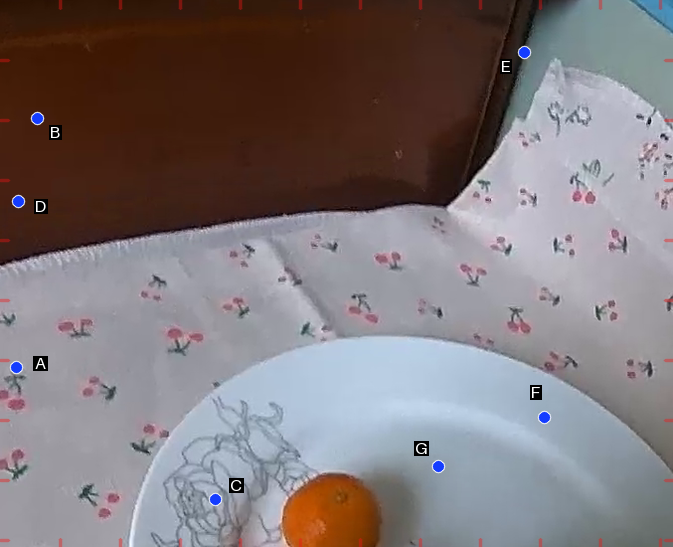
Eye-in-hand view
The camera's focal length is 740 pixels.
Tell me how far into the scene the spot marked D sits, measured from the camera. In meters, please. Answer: 0.292 m
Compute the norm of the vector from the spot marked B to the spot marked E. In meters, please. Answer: 0.258 m
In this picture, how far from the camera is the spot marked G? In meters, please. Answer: 0.259 m
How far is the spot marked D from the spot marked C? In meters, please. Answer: 0.157 m
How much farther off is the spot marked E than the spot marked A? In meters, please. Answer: 0.131 m
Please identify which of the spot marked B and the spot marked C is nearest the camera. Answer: the spot marked C
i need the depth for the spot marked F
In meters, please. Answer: 0.282 m
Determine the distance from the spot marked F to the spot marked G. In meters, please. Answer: 0.052 m
